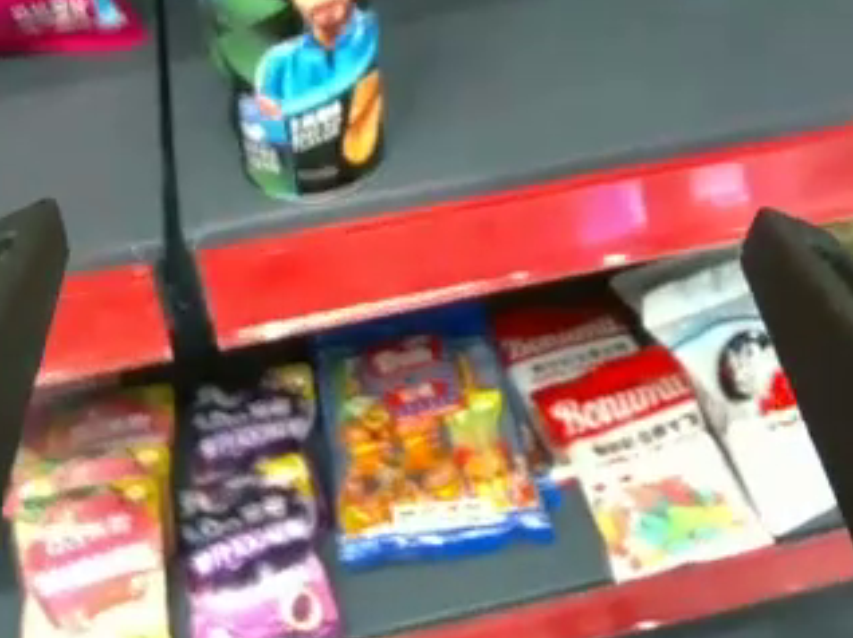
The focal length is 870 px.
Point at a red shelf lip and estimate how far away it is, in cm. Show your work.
Position in the image: (301, 282)
Edges: (700, 157), (717, 244)
Size in pixels = sqrt((717 - 700)^2 + (244 - 157)^2) = 89 px
Real size: about 3.8 cm
Distance from the camera = focal length * real size / size in pixels = 870 * 3.8 / 89 = 37.1 cm
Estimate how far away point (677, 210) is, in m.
0.354
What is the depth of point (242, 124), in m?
0.339
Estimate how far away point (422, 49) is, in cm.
43.0
